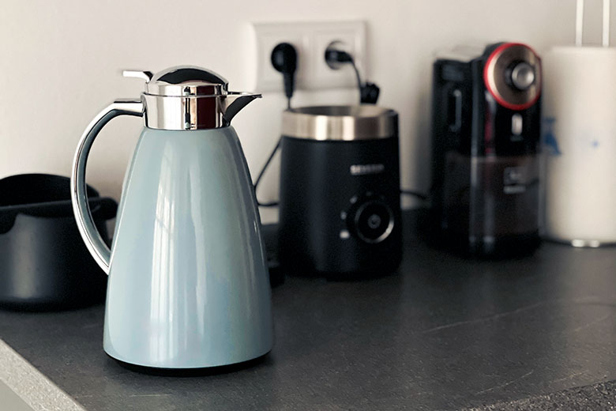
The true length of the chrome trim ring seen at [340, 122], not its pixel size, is 0.13m.
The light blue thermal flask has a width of 0.16m.
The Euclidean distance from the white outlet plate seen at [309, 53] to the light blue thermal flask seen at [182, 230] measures 0.48m.
